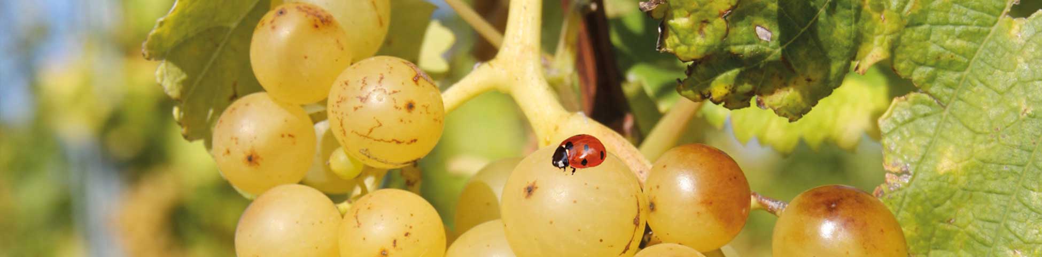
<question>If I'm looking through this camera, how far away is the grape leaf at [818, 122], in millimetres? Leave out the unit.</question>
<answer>211</answer>
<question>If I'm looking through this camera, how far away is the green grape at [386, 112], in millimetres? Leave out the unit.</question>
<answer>141</answer>
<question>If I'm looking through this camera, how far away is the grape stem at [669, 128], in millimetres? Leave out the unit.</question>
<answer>180</answer>
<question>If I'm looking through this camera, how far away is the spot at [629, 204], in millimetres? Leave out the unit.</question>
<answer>131</answer>
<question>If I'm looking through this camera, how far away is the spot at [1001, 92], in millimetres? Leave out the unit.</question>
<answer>143</answer>
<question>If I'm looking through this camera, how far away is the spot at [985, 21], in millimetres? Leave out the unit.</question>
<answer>144</answer>
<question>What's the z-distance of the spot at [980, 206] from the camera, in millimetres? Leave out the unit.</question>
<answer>144</answer>
